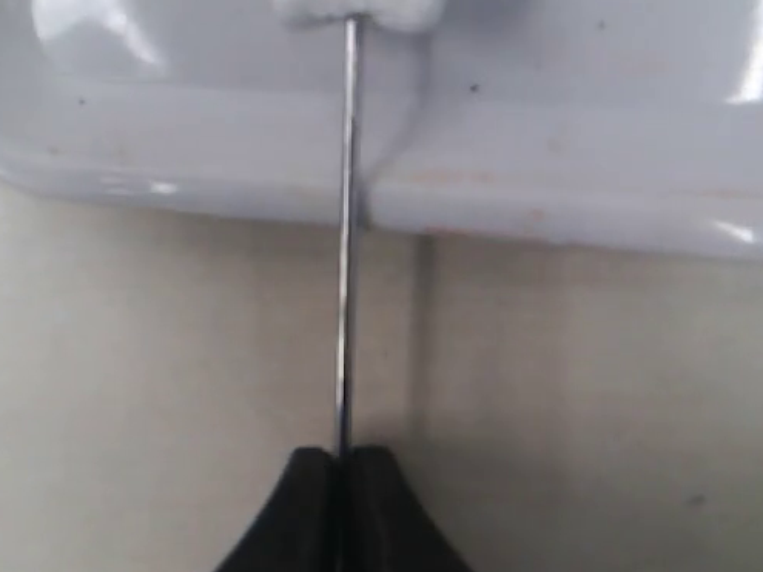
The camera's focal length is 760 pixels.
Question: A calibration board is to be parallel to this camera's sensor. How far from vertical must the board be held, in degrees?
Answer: 75 deg

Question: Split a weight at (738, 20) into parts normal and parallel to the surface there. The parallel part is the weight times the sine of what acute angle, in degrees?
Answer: 1 deg

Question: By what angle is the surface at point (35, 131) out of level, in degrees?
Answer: 24 deg

